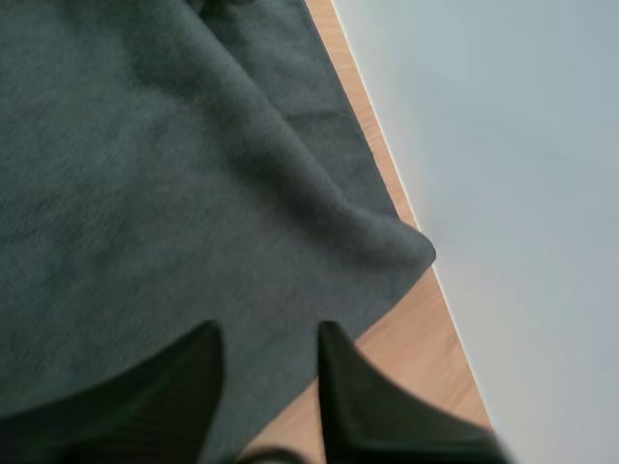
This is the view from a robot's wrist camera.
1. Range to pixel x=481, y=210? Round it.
30 cm
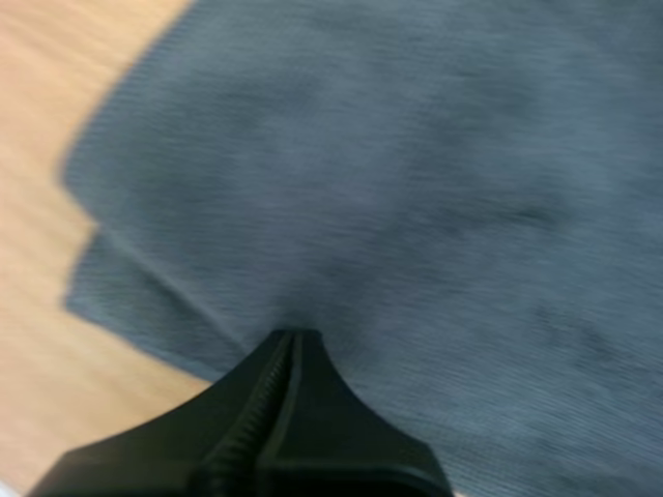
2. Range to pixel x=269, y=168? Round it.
13 cm
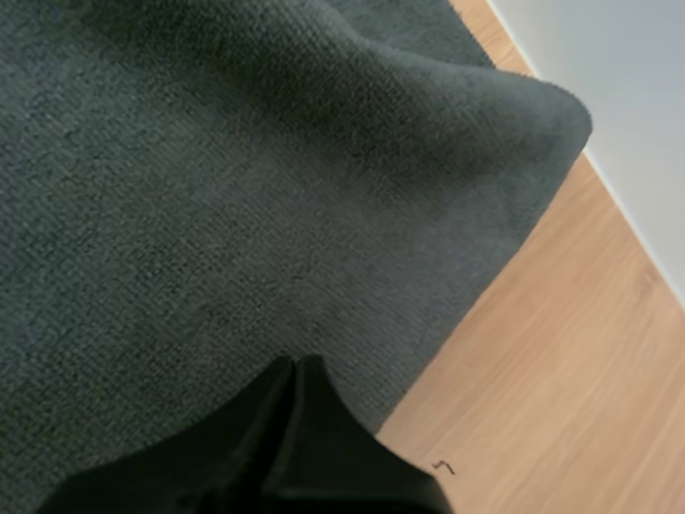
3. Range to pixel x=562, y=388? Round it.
17 cm
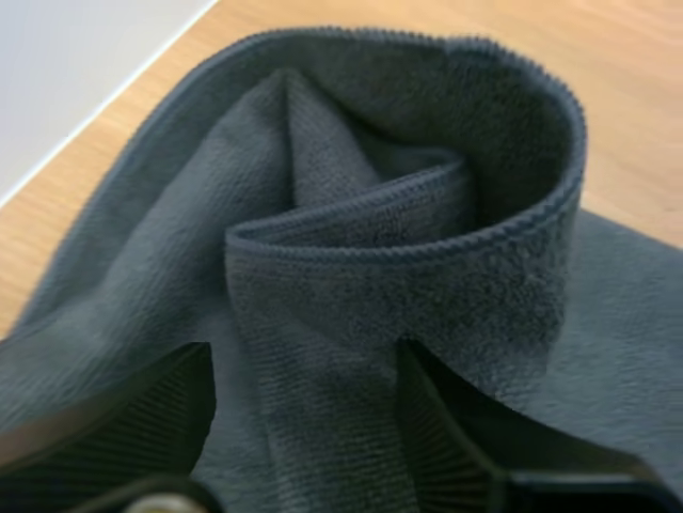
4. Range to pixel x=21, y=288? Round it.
15 cm
